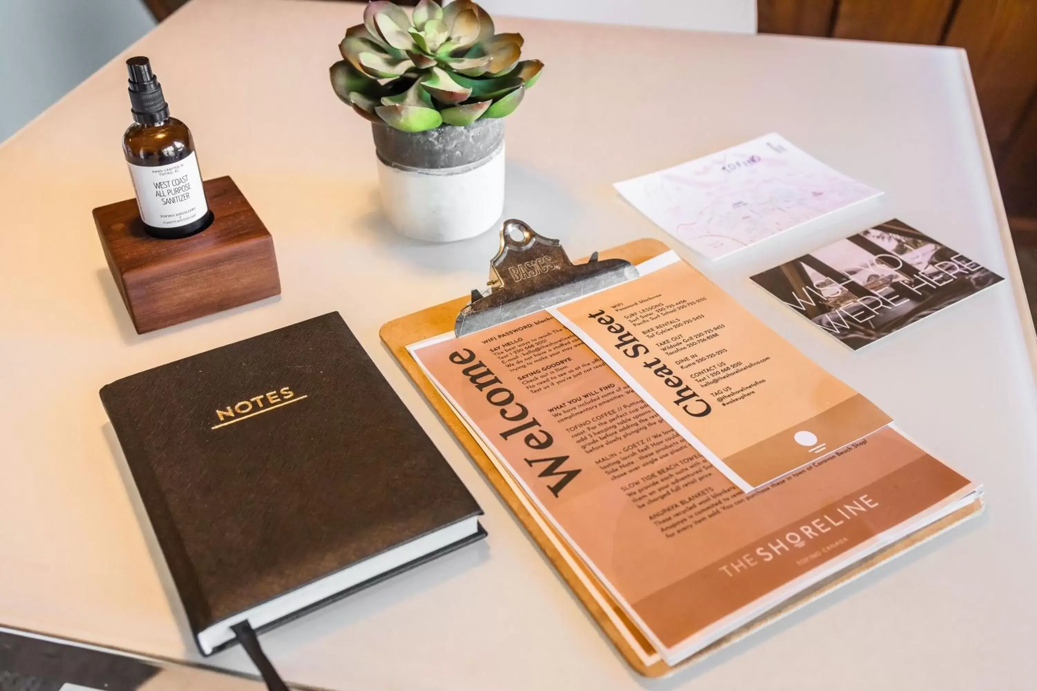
| the dark wood grain block breadth | 11.1 centimetres |
| the wooden clipboard width estimate | 20.6 centimetres |
| width of the amber glass spray bottle in scene | 4.2 centimetres |
